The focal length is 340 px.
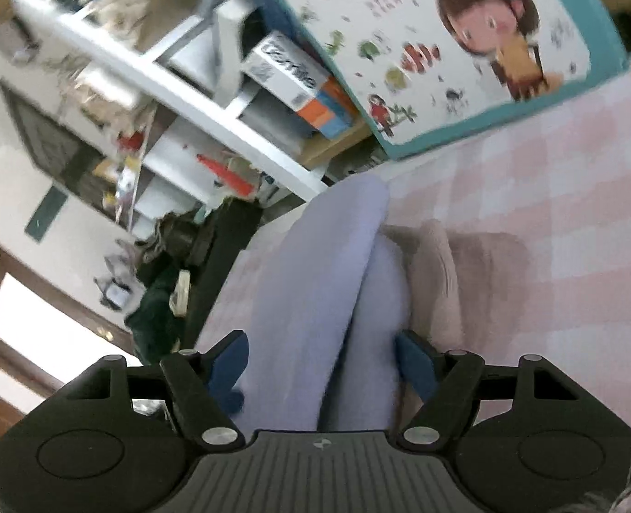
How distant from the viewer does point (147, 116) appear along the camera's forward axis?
532 millimetres

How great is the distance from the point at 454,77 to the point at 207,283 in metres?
0.52

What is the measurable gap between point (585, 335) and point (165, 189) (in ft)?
4.00

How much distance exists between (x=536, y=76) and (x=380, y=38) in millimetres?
131

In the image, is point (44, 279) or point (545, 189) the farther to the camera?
point (44, 279)

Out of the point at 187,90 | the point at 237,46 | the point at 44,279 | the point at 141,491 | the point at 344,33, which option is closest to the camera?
the point at 141,491

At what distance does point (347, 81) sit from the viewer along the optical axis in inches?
11.65

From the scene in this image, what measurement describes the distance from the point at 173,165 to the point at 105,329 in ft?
6.90

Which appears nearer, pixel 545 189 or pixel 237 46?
pixel 545 189

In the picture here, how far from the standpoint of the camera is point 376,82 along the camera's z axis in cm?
27.5

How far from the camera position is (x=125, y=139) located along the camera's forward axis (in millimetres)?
645

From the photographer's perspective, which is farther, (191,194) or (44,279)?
(44,279)

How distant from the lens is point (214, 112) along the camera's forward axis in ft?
1.32

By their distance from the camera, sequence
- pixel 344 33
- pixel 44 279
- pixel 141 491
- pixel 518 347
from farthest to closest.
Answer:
1. pixel 44 279
2. pixel 344 33
3. pixel 518 347
4. pixel 141 491

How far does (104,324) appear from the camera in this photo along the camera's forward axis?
2.26 m

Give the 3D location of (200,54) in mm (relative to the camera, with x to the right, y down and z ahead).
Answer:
(-177, -307, 438)

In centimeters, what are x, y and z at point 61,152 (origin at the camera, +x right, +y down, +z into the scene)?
(-151.3, -61.4, 156.2)

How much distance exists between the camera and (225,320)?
0.50 m

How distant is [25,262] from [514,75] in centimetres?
295.0

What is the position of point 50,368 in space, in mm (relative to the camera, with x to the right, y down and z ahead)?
(-2028, 856, 1939)

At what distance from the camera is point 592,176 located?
13.5 cm

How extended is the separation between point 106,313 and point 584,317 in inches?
110.43

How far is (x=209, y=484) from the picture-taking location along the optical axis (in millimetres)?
44
